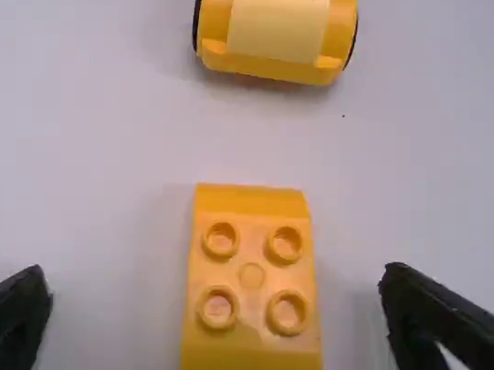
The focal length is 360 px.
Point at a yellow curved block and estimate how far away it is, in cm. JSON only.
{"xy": [276, 14], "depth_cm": 11.5}
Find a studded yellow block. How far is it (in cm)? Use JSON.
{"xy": [252, 319], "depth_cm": 8.0}
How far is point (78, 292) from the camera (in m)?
0.102
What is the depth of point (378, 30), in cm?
16.7
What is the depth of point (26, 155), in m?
0.124
